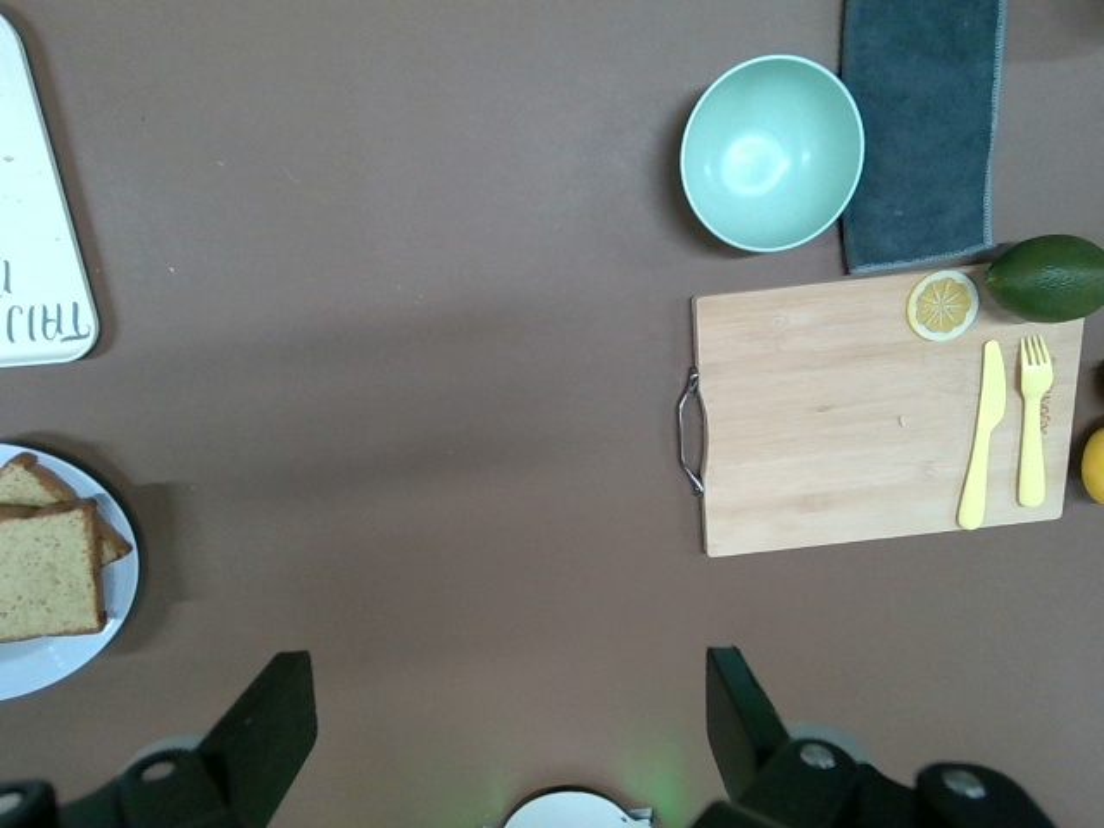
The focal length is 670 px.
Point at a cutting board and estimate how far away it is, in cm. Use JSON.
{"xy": [840, 414], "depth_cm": 57.4}
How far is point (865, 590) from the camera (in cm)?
63.1
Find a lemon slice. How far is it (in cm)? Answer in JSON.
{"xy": [944, 302], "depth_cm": 54.6}
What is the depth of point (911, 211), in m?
0.54
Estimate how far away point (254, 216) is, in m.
0.53
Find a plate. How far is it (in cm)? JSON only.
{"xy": [31, 664], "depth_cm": 61.2}
